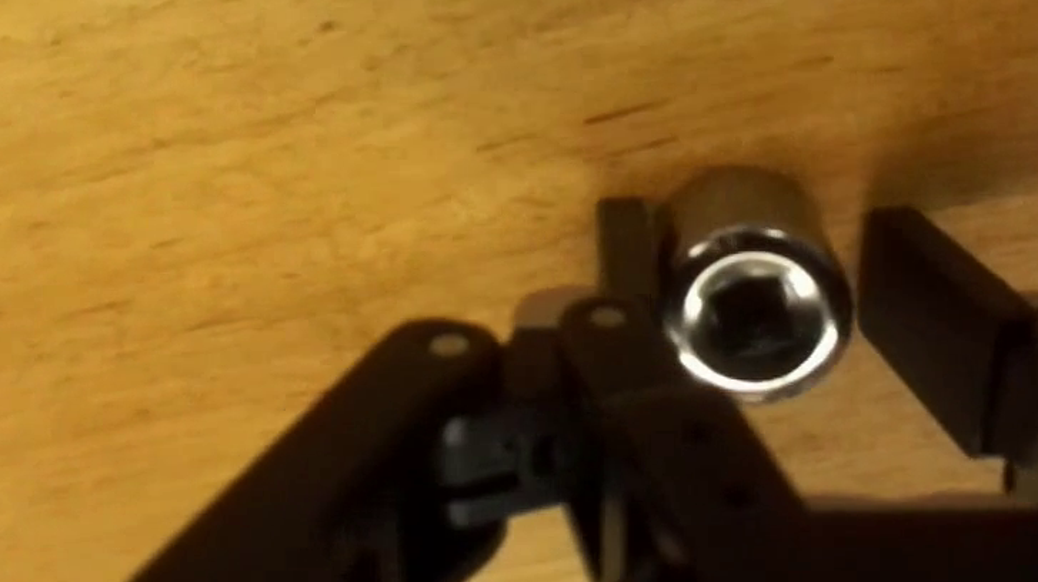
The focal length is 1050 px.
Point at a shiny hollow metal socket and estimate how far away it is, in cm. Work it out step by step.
Location: (757, 314)
Edges: (700, 174), (793, 395)
Apparent span = √((793 − 700)² + (395 − 174)²) = 240 px
Real span ≈ 3.6 cm
Distance from the camera = focal length × real span / apparent span = 1050 × 3.6 / 240 = 15.8 cm
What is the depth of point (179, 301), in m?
0.180
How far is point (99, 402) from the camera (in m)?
0.187
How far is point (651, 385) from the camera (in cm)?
10.6
